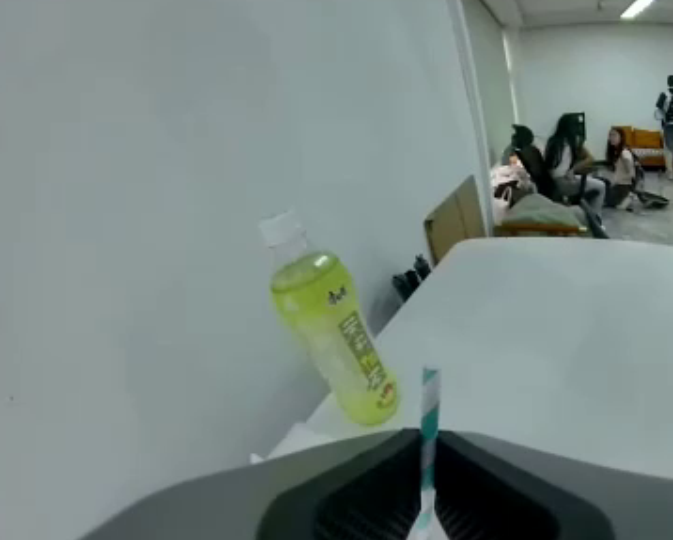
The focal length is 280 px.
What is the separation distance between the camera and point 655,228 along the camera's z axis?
1713 mm

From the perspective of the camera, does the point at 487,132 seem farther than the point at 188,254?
Yes

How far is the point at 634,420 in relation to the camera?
139mm

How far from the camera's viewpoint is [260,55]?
416 millimetres

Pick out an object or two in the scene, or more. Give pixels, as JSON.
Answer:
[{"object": "teal-striped straw", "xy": [427, 426]}]

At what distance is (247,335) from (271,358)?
56 millimetres

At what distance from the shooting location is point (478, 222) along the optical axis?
1235mm

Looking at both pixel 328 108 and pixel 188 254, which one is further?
pixel 328 108

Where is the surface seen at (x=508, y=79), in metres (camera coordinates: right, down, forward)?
(2.535, -3.225, 3.634)

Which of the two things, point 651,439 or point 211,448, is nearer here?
point 651,439

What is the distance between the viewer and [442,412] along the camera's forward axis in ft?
0.82

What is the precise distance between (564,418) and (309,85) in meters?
0.63

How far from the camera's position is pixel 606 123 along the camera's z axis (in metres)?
3.28

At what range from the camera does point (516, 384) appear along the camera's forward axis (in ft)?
0.78

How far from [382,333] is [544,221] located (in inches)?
40.01

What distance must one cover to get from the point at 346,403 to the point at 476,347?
16.9 centimetres

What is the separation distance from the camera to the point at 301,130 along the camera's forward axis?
0.49 metres

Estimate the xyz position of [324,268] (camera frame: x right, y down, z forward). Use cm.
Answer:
(-1.0, -0.2, 22.6)
